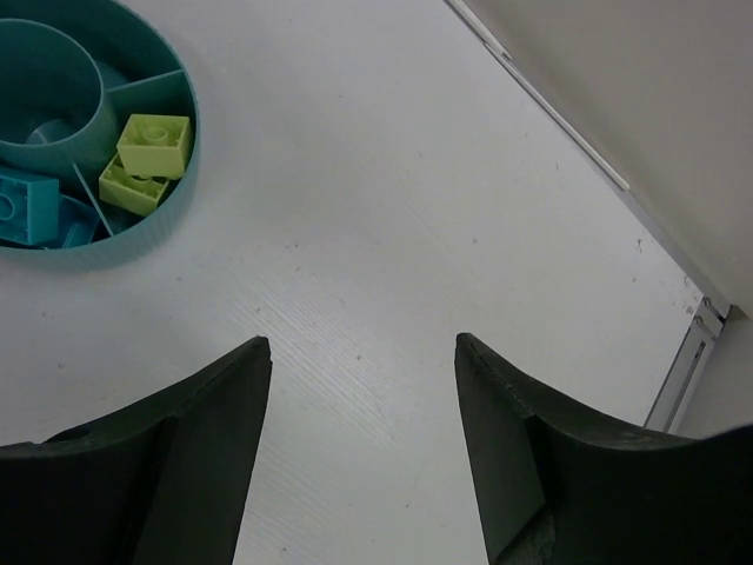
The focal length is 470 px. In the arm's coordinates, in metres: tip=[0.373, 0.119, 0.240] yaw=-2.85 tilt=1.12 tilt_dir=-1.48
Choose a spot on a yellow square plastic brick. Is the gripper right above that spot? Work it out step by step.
Yellow square plastic brick: pixel (155, 141)
Spot straight below the gripper: (264, 368)
Gap right in the image ≈ -0.077 m
Gap up in the image ≈ 0.117 m
Image right, in the arm's axes = (cos(yaw), sin(yaw)) = (cos(-2.85), sin(-2.85)) = (-0.958, -0.287)
Image up, in the arm's axes = (-sin(yaw), cos(yaw)) = (0.287, -0.958)
Move = gap right × image right + gap up × image up = -0.077 × (-0.958, -0.287) + 0.117 × (0.287, -0.958) = (0.107, -0.090) m
New position = tip + move = (0.373, 0.119) + (0.107, -0.090) = (0.480, 0.029) m
Length of the move = √(0.107² + (-0.090)²) = 0.140 m
Lined up (within 0.02 m)? 0.140 ≥ 0.02, so no
